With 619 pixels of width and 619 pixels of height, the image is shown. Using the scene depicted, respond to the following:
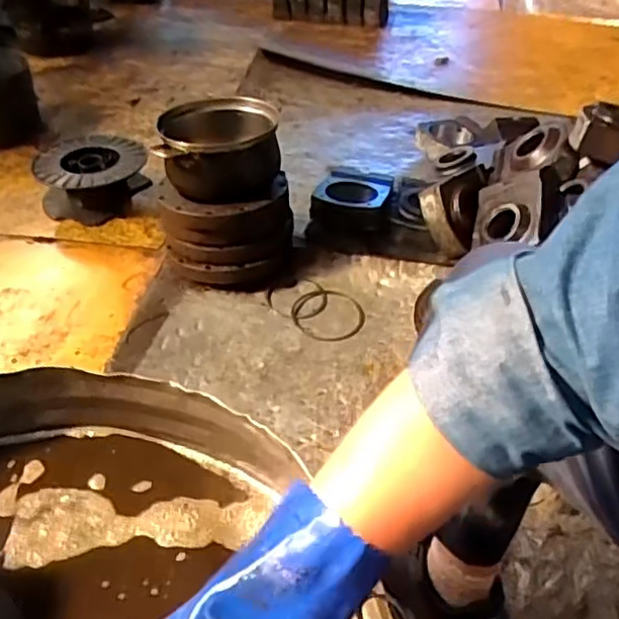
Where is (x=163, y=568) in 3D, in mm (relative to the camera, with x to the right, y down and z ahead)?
(-125, 222, 564)

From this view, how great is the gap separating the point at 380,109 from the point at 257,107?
608mm

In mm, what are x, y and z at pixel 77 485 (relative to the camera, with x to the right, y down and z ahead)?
(-220, 168, 628)

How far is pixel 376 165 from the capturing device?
1.570m

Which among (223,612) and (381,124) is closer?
(223,612)

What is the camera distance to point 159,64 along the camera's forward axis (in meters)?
2.041

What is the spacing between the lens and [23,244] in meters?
1.403

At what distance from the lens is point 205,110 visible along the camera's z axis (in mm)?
1228

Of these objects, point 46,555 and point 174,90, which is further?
point 174,90

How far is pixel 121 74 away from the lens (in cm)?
202.7

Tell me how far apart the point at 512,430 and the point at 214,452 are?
0.380 metres

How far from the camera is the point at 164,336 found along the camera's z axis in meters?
1.144

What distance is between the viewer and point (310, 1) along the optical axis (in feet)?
7.111

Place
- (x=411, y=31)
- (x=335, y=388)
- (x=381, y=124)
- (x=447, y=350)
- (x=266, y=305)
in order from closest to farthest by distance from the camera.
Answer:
(x=447, y=350) → (x=335, y=388) → (x=266, y=305) → (x=381, y=124) → (x=411, y=31)

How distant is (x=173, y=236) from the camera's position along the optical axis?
122.3 centimetres

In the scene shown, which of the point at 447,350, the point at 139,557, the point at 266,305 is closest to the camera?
the point at 447,350

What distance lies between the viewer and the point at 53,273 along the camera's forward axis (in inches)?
52.71

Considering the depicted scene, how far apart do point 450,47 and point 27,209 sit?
4.483 feet

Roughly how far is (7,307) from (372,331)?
0.707m

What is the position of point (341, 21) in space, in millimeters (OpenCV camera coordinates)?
(101, -906, 2073)

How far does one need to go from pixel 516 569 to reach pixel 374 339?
1.502ft

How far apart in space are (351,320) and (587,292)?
90.7cm

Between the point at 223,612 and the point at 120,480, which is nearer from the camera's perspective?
the point at 223,612
